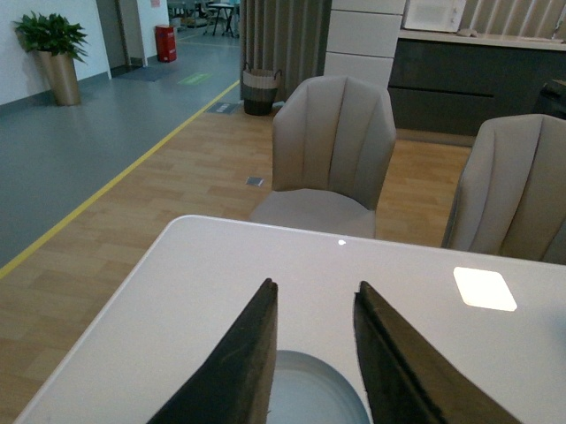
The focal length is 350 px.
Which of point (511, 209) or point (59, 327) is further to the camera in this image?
point (59, 327)

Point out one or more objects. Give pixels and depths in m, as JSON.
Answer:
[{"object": "plate", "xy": [314, 392], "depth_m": 0.439}]

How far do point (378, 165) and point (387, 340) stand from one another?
3.566ft

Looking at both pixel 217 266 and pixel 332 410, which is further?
pixel 217 266

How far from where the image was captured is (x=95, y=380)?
0.465 meters

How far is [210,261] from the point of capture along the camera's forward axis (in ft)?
2.254

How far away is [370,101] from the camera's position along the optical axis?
1.089 metres

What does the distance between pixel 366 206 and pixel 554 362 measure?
2.515 feet

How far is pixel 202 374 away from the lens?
0.210ft

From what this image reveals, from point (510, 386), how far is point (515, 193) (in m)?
0.727

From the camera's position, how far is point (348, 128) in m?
1.135

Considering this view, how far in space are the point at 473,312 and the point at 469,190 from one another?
0.525 meters

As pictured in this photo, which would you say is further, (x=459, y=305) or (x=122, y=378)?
(x=459, y=305)

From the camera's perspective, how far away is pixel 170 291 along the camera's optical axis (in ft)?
2.006

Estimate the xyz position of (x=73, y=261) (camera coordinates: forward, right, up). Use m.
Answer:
(1.701, -1.013, -0.214)

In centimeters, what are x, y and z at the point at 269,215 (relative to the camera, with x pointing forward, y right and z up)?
(121.3, -4.5, 0.4)

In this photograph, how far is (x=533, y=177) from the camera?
1.014 m

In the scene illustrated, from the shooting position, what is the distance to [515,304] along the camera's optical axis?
61.4 centimetres
